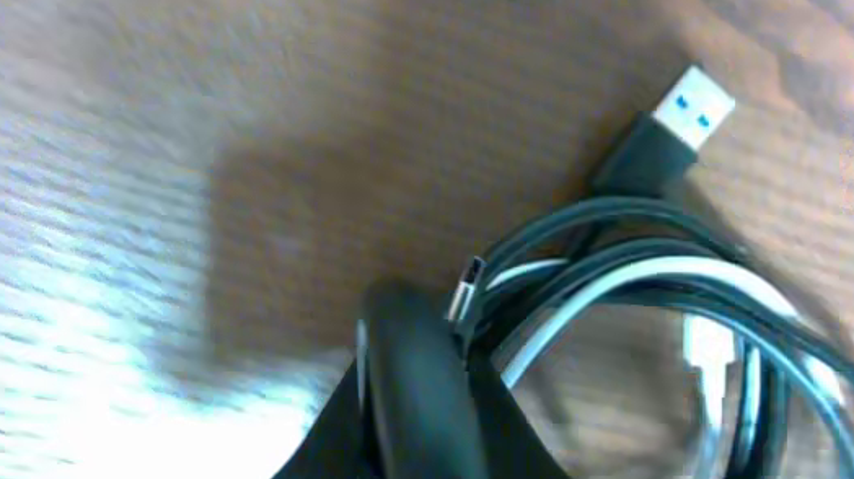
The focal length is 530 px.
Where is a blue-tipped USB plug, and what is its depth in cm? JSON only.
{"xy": [695, 109], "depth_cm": 11.6}
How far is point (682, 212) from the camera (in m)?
0.11
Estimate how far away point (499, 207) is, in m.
0.11
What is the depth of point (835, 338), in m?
0.13
